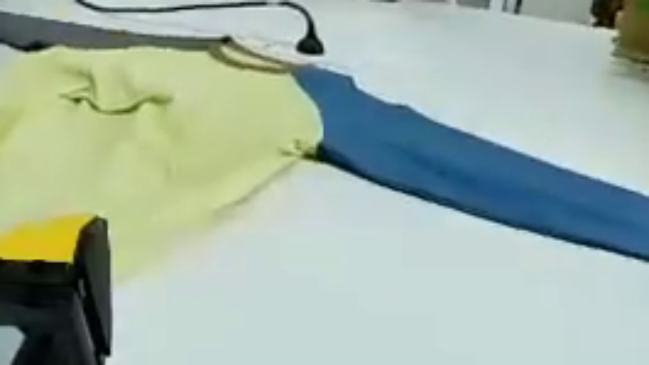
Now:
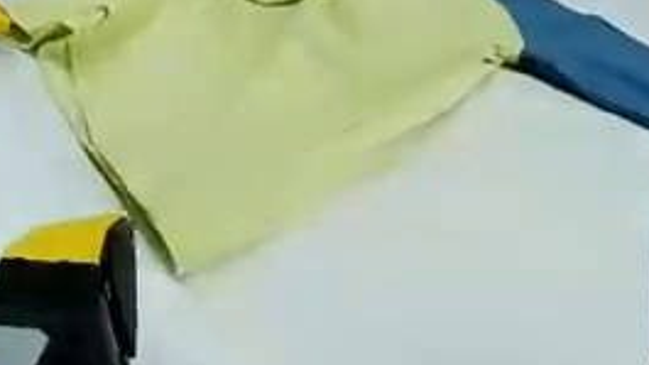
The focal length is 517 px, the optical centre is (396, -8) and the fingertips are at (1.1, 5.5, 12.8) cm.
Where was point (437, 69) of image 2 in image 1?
[245, 163]
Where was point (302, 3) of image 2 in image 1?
[138, 111]
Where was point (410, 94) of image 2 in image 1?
[220, 186]
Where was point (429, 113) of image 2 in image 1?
[233, 204]
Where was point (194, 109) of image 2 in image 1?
[52, 201]
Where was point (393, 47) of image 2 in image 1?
[211, 146]
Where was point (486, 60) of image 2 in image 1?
[286, 153]
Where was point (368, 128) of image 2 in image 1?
[184, 213]
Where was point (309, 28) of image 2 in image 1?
[142, 132]
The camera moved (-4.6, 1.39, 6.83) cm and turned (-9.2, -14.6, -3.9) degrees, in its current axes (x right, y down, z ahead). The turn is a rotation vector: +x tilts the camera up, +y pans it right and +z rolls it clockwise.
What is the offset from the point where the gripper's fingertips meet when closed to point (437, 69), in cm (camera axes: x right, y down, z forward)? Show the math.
Match in image 1: (245, 163)
Lens distortion: too large to triangulate
Depth by eye ≈ 30.1 cm
Right of the camera = (x - centre x) * depth / focal length = (437 - 396) * 30.1 / 517 = 2.4 cm
Down from the camera = (y - centre y) * depth / focal length = (69 - (-8)) * 30.1 / 517 = 4.5 cm
Offset = (right, down, depth) - fingertips = (2.4, 4.5, 30.1) - (1.1, 5.5, 12.8) = (1.3, -1.0, 17.3) cm
Between the fingers? no
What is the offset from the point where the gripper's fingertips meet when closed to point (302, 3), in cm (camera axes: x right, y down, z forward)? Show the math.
Match in image 1: (138, 111)
Lens distortion: too large to triangulate
Depth by eye ≈ 36.4 cm
Right of the camera = (x - centre x) * depth / focal length = (302 - 396) * 36.4 / 517 = -6.6 cm
Down from the camera = (y - centre y) * depth / focal length = (3 - (-8)) * 36.4 / 517 = 0.8 cm
Offset = (right, down, depth) - fingertips = (-6.6, 0.8, 36.4) - (1.1, 5.5, 12.8) = (-7.7, -4.7, 23.6) cm
Between the fingers? no
